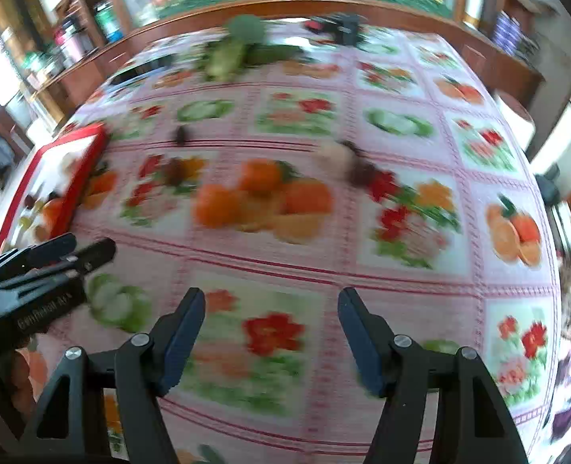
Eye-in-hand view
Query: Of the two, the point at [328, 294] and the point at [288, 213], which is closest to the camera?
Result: The point at [328, 294].
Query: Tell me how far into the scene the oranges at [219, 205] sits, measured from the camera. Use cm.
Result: 17.7 centimetres.
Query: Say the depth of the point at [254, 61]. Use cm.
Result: 32.2 centimetres.
